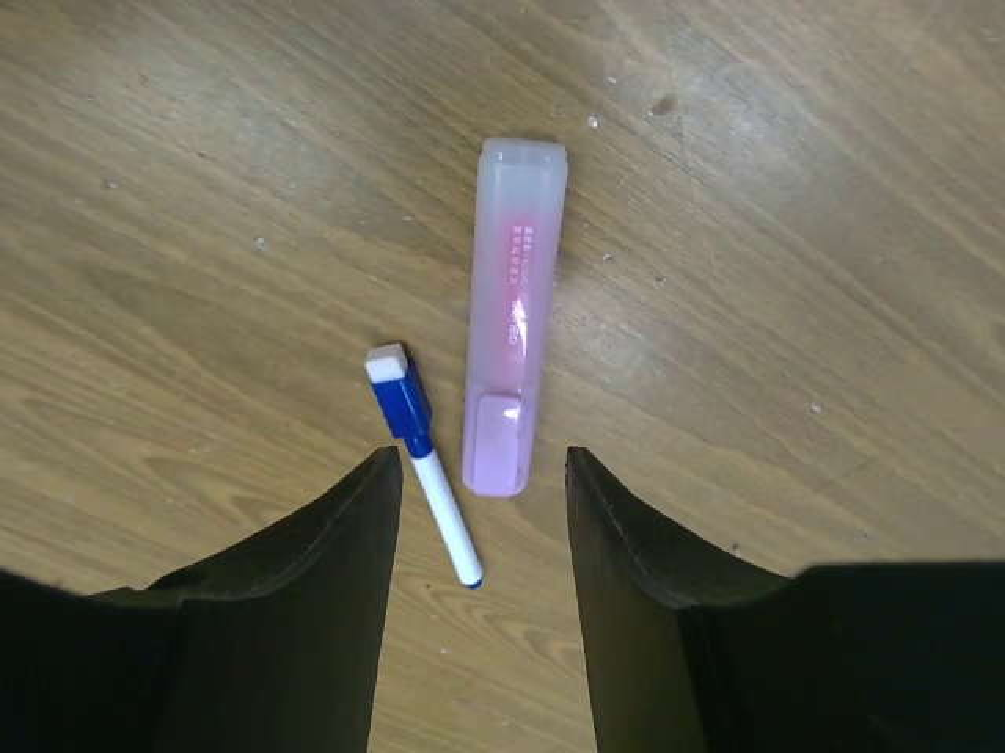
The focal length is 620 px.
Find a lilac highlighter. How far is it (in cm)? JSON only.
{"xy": [522, 173], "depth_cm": 16.2}
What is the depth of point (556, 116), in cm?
16.3
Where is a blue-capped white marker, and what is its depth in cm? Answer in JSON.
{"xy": [396, 383], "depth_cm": 19.6}
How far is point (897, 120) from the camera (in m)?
0.16
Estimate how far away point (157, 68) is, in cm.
16.1
